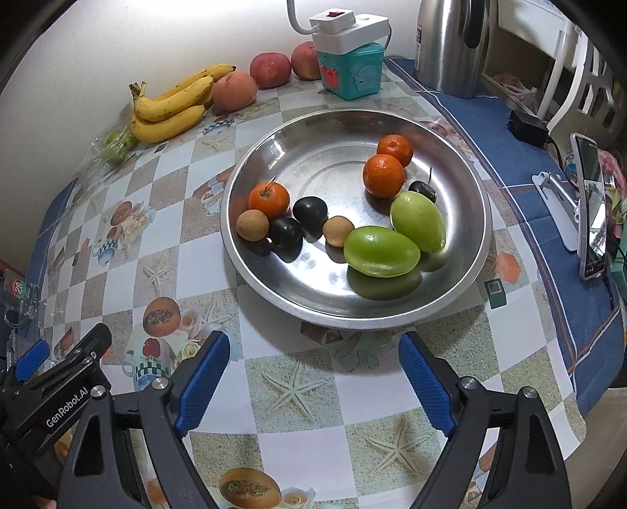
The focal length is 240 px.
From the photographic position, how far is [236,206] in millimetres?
199

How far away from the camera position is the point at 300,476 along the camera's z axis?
5.15 inches

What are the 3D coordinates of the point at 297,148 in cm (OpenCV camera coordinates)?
(-1.6, -13.1, 23.8)

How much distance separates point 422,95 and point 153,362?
49.5 cm

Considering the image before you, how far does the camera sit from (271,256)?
198mm

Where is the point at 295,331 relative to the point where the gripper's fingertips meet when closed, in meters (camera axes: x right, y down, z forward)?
(-0.014, 0.010, 0.048)

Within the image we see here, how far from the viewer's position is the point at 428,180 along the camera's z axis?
21.0 cm

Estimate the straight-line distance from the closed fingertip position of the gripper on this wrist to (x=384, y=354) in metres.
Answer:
0.065

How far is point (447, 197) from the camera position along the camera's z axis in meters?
0.197

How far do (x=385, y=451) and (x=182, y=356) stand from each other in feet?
0.598

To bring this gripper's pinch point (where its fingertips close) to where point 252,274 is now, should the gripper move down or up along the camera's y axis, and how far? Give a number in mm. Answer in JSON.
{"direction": "up", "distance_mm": 33}

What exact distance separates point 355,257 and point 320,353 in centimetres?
7.4

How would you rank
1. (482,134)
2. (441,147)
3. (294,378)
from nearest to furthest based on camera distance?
(294,378)
(441,147)
(482,134)

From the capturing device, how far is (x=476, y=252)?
5.80 inches

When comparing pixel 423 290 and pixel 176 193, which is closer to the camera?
pixel 423 290

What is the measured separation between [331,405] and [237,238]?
14.5 centimetres

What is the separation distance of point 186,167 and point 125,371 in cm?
26.1

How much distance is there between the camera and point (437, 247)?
16.5 centimetres

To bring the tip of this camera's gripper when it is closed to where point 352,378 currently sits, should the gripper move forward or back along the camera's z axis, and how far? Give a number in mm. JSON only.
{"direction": "forward", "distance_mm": 29}

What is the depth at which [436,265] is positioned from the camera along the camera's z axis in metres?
0.177

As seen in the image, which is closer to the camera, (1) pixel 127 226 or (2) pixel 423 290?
(2) pixel 423 290

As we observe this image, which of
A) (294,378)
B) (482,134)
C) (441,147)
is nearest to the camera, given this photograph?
(294,378)

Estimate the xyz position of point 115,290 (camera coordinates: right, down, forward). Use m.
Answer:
(-0.237, 0.026, 0.218)

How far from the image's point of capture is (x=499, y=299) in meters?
0.158

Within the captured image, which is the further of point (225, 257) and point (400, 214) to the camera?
point (225, 257)

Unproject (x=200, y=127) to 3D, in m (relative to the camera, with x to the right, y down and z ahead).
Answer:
(-0.182, -0.232, 0.311)
